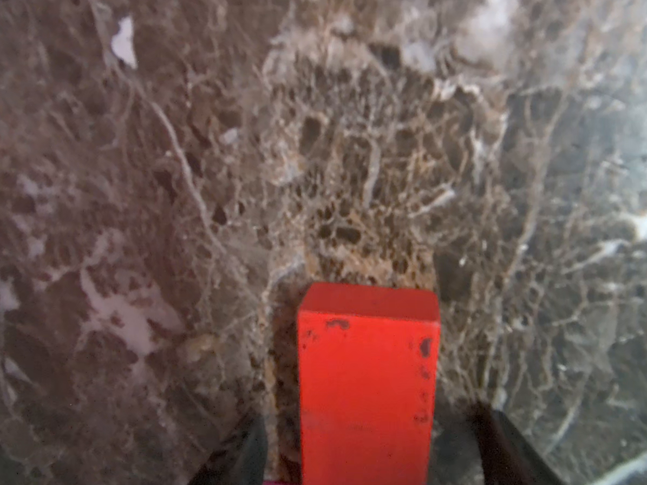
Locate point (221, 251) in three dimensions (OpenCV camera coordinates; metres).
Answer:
(-0.024, 0.002, 0.094)

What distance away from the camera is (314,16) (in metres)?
0.073

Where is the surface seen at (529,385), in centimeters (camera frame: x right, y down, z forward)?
(5.2, 3.3, 8.6)

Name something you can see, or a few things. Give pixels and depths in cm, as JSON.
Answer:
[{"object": "red block", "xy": [367, 415], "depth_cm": 8.0}]

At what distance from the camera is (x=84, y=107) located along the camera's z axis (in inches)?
3.56

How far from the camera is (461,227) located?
0.258 ft

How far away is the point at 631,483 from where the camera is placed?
0.088m

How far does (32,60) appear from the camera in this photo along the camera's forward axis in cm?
9.0

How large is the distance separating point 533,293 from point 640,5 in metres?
0.057

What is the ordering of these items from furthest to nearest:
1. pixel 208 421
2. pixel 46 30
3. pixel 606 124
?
pixel 208 421 > pixel 46 30 > pixel 606 124

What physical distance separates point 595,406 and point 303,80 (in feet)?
0.332

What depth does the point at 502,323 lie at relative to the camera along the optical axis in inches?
3.28

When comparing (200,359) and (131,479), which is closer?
(200,359)

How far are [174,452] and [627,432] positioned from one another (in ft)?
0.413

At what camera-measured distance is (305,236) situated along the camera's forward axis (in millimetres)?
88

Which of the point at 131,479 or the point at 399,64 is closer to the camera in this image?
the point at 399,64

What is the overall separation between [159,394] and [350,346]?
0.218ft

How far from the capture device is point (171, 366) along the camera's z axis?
0.109 m
